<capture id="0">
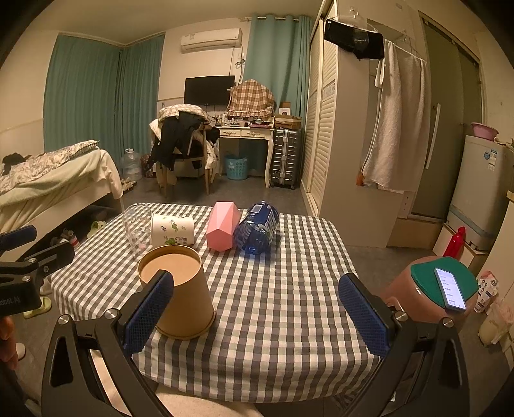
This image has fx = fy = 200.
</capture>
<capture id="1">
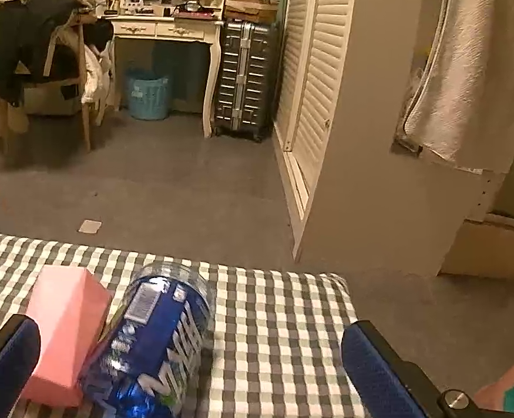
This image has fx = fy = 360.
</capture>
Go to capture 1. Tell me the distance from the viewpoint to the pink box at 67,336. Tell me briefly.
Looks like 0.21 metres.
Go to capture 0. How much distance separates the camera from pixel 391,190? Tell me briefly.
About 1.10 metres.
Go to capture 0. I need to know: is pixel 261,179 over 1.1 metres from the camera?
yes
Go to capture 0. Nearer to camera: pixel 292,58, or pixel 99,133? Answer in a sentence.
The nearer one is pixel 292,58.
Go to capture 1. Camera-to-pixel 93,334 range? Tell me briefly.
0.23 metres or so.
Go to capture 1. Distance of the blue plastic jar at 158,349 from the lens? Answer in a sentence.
The blue plastic jar at 158,349 sits about 0.20 metres away.
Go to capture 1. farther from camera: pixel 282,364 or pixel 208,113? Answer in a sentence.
Pixel 208,113 is the more distant one.
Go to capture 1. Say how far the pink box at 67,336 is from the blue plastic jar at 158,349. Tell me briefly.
Around 0.06 metres.
